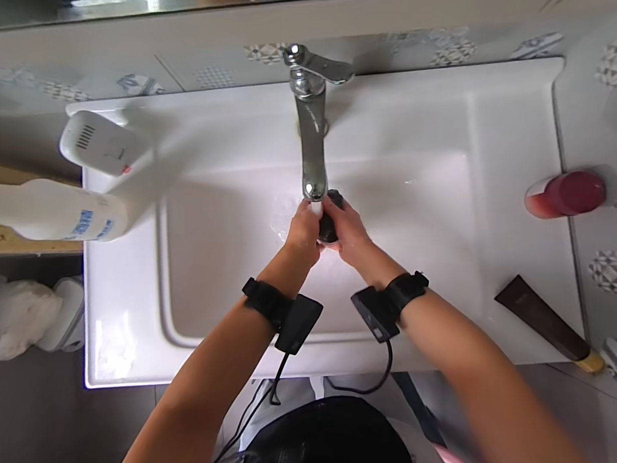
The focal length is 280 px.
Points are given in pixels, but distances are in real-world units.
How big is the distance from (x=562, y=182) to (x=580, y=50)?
0.201 metres

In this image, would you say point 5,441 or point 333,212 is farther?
point 5,441

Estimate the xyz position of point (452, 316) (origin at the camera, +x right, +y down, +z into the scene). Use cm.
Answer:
(17.4, 10.3, 34.4)

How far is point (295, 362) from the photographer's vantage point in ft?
1.457

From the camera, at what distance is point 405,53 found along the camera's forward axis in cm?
41.0

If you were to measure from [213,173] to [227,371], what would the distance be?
36.5cm

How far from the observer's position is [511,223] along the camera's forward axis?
0.453 metres

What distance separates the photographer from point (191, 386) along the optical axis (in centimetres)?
28.8

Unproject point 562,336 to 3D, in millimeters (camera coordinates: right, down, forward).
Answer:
(372, 154, 416)

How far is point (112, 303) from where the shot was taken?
1.588ft

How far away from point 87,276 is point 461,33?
0.683 metres

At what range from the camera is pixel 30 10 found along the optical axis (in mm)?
1314

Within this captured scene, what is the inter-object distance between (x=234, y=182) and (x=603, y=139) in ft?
1.897

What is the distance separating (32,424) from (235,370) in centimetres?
141.7

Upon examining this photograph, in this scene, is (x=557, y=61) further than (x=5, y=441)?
No

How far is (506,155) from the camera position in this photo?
0.465 m

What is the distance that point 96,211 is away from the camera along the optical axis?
41.4 cm

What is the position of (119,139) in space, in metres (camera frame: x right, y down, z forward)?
(-0.305, -0.149, 0.459)

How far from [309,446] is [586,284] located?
47.9 centimetres

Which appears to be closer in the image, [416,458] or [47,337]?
[416,458]

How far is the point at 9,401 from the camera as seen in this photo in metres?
1.029

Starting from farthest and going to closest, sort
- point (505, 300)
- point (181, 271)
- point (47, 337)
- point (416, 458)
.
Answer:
1. point (47, 337)
2. point (181, 271)
3. point (505, 300)
4. point (416, 458)

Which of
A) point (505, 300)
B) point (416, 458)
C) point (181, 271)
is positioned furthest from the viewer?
point (181, 271)
